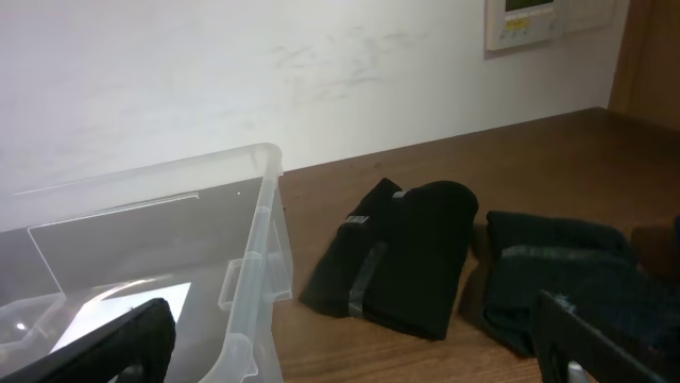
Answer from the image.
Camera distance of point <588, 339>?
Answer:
6.9 centimetres
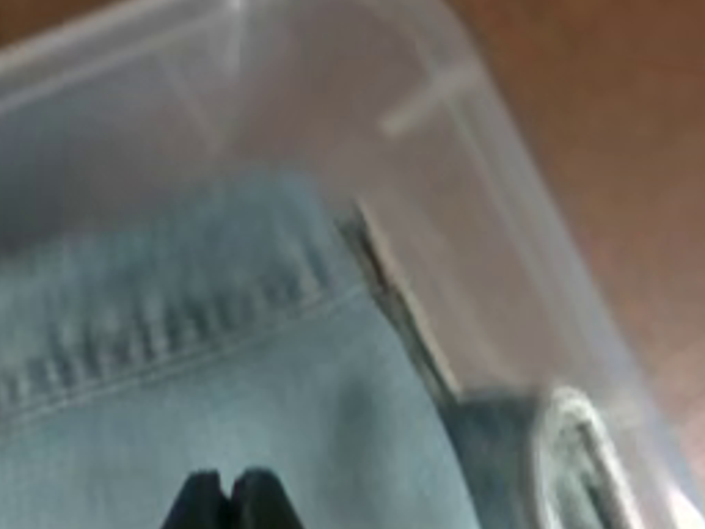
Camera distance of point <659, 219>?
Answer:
30.1 centimetres
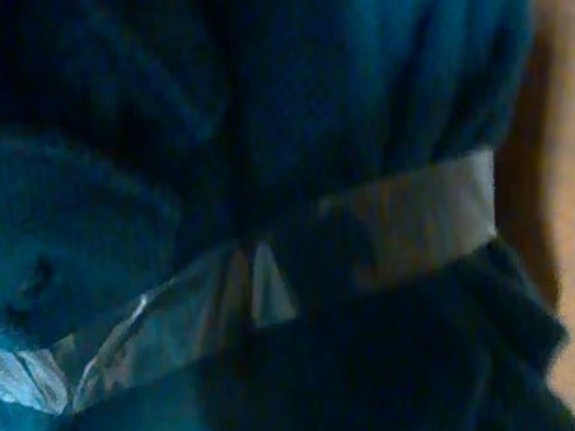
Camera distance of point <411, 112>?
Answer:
9.1 centimetres
